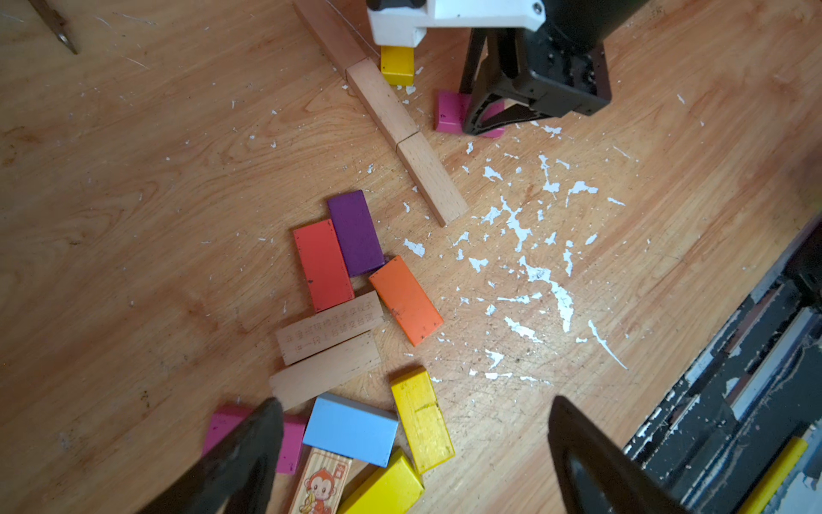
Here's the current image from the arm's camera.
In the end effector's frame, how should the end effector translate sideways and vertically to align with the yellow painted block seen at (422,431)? The in-plane displacement from the gripper axis to the yellow painted block seen at (422,431) amounts to 4 millimetres to the right and 114 millimetres down.
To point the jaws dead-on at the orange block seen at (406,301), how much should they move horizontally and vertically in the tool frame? The sideways and vertical offset from the gripper's axis to the orange block seen at (406,301) is 7 millimetres to the left and 45 millimetres down.
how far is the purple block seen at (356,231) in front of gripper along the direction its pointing The gripper's remaining advance to be level with the purple block seen at (356,231) is 144 millimetres.
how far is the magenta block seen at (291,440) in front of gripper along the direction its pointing The gripper's remaining advance to be level with the magenta block seen at (291,440) is 56 millimetres.
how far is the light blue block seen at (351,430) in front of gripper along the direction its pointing The gripper's remaining advance to be level with the light blue block seen at (351,430) is 62 millimetres.
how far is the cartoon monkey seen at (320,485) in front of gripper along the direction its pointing The gripper's remaining advance to be level with the cartoon monkey seen at (320,485) is 42 millimetres.
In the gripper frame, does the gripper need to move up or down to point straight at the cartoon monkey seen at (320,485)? To aim directly at the cartoon monkey seen at (320,485), the end effector must shift, in its own frame, down.
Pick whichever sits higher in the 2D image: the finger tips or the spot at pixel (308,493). In the 2D image, the finger tips appear higher than the spot at pixel (308,493).
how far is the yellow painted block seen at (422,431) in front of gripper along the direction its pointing The gripper's remaining advance to be level with the yellow painted block seen at (422,431) is 66 millimetres.
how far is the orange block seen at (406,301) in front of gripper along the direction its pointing The gripper's remaining advance to be level with the orange block seen at (406,301) is 117 millimetres.
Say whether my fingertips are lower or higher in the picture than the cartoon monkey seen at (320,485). In the picture, the fingertips appear higher than the cartoon monkey seen at (320,485).
